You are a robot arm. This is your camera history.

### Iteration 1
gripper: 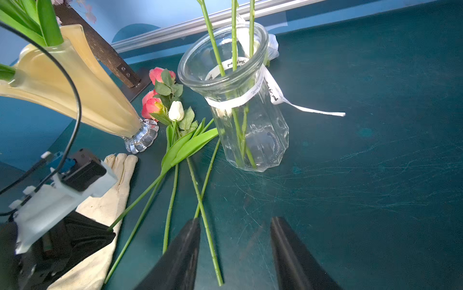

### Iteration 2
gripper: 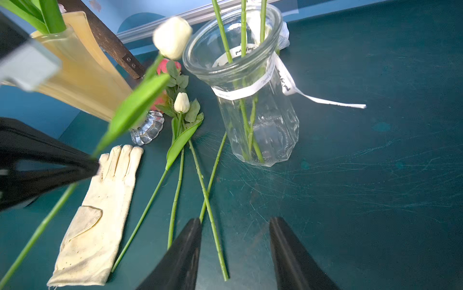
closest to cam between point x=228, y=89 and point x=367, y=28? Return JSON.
{"estimate": "point x=228, y=89"}

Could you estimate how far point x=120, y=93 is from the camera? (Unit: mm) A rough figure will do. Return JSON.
{"estimate_mm": 312}

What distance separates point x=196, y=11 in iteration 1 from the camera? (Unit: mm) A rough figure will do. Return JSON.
{"estimate_mm": 502}

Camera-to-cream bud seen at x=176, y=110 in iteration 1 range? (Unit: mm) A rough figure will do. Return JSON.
{"estimate_mm": 377}

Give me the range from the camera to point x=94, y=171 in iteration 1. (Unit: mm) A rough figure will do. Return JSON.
{"estimate_mm": 180}

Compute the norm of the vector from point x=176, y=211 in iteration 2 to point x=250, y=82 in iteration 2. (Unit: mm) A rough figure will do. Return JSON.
{"estimate_mm": 240}

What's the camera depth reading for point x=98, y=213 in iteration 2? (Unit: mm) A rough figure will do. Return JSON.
{"estimate_mm": 326}

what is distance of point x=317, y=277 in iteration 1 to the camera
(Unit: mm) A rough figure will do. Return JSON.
{"estimate_mm": 56}

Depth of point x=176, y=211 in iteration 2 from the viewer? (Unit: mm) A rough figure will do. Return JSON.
{"estimate_mm": 281}

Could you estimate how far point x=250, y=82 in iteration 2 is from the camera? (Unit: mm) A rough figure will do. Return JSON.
{"estimate_mm": 146}

